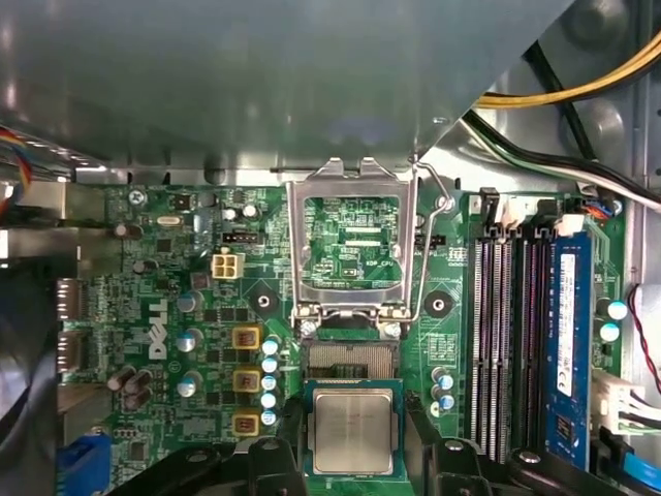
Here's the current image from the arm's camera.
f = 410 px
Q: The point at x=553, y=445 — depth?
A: 16.3 centimeters
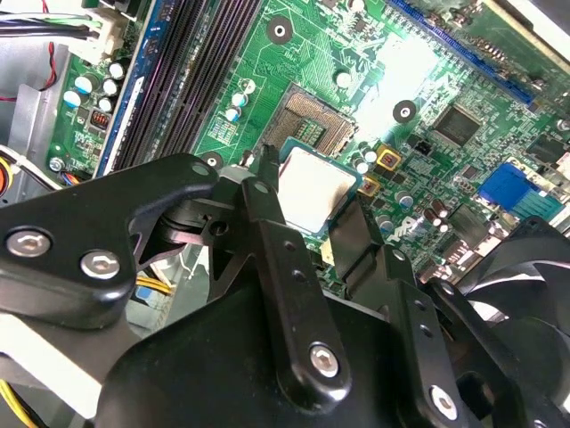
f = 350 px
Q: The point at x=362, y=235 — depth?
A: 13.4 centimeters
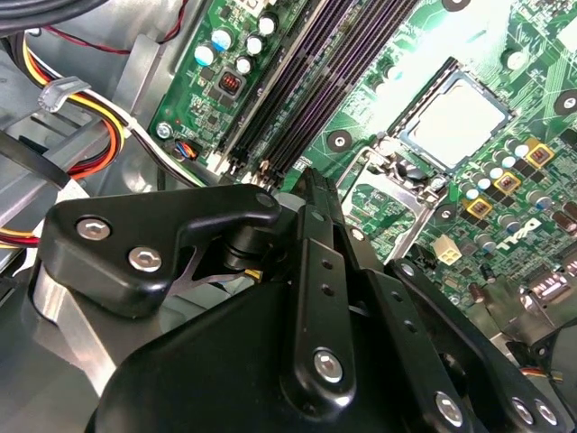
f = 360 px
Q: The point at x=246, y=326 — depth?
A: 7.2 centimeters
